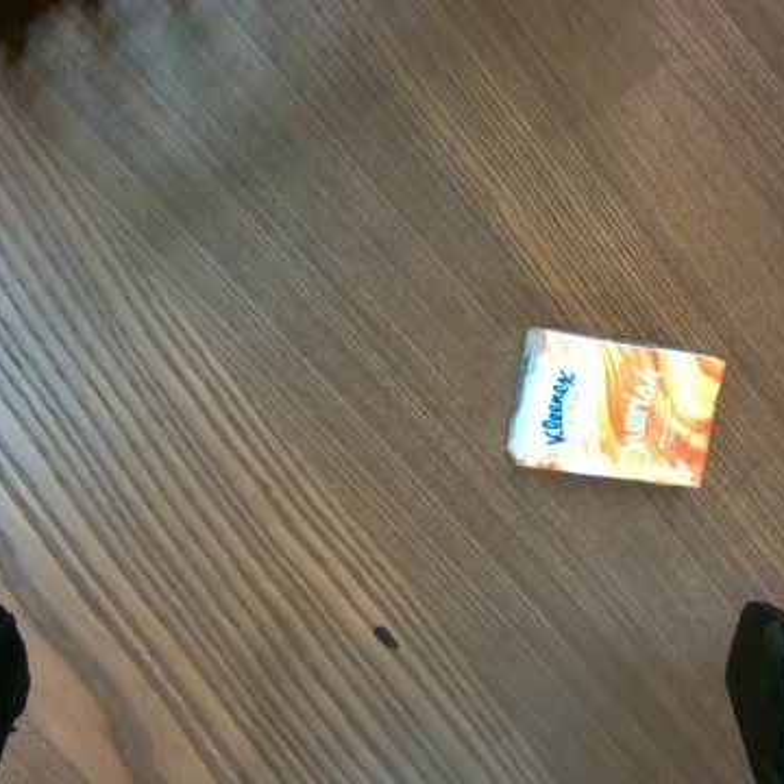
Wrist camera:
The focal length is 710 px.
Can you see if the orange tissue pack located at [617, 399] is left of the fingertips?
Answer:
No
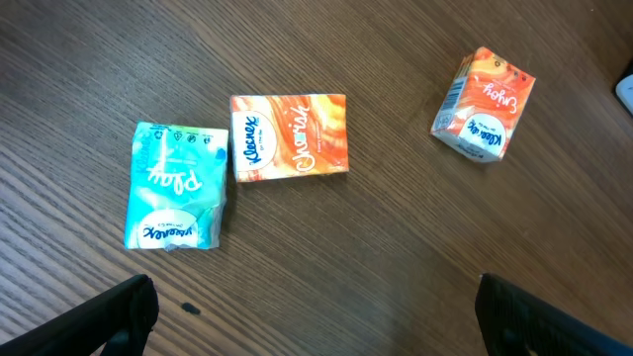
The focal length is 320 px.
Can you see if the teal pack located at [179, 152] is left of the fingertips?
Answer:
Yes
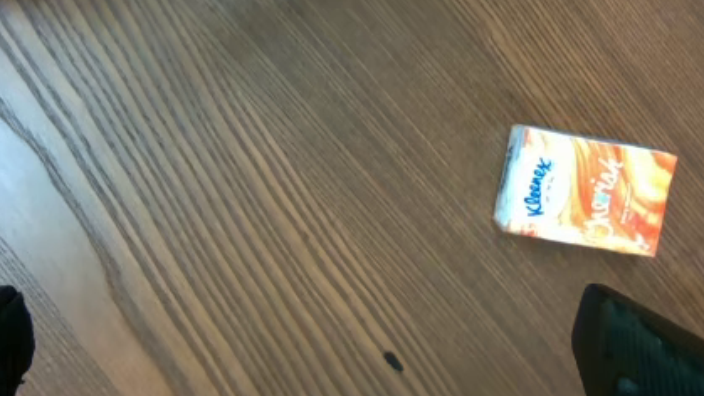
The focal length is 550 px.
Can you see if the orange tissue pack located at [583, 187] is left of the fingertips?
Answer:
No
